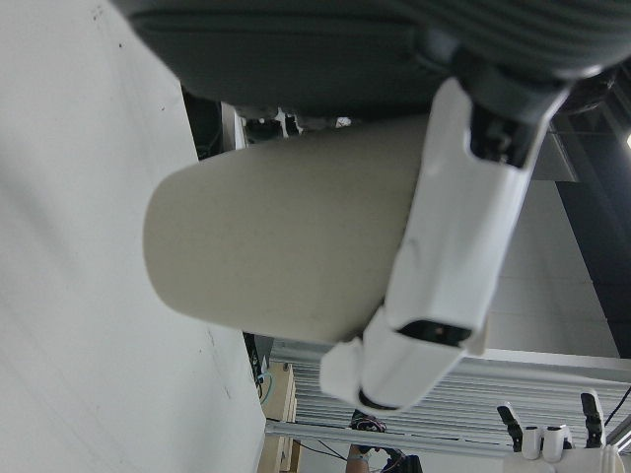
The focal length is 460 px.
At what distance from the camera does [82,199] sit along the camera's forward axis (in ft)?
1.336

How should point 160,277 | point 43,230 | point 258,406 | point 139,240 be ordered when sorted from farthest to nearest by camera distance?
point 258,406 > point 139,240 > point 43,230 > point 160,277

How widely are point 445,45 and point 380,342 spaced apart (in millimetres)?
59

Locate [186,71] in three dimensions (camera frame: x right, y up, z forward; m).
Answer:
(-0.026, 0.032, 0.089)

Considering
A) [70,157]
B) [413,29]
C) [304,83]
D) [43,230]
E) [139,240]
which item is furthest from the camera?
[139,240]

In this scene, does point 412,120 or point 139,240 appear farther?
point 139,240

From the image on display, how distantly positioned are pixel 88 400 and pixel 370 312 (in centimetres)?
42.5

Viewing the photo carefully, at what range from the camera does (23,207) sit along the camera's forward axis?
338 mm

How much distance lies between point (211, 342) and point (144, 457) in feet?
0.814

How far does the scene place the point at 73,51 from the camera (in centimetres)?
38.2

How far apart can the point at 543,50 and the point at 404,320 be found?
5.2 cm

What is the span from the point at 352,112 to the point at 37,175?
0.333m

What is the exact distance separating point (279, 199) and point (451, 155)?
5.1 centimetres

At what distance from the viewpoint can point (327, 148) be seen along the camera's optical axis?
0.117 meters

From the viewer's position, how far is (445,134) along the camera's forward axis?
0.079 m

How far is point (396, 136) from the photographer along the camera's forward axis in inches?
4.24

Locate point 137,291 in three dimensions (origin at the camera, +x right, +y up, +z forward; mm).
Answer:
(-205, -65, 520)

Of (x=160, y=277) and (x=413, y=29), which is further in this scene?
(x=160, y=277)

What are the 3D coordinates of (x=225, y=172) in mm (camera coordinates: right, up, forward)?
(-26, 17, 129)

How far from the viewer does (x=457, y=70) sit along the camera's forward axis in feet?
0.245

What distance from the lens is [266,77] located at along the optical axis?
89mm

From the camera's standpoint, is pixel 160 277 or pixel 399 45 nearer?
pixel 399 45

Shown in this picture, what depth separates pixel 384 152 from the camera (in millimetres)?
107
